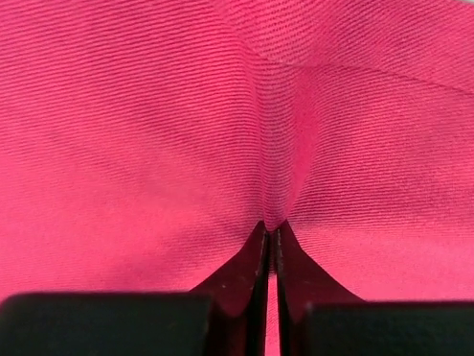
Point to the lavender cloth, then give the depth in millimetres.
I can't answer that: there isn't a lavender cloth in the photo.
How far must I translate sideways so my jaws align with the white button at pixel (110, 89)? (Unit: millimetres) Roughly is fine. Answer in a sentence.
I'd need a view that shows the white button, and this one doesn't.
What is the current distance between the fingertips and the pink cloth at pixel (278, 140)? (Unit: millimetres) Roughly is fine. Answer in a sentence.
It measures 38 millimeters.
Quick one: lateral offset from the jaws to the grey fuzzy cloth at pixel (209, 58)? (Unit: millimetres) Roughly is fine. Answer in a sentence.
The camera can't see the grey fuzzy cloth from here.
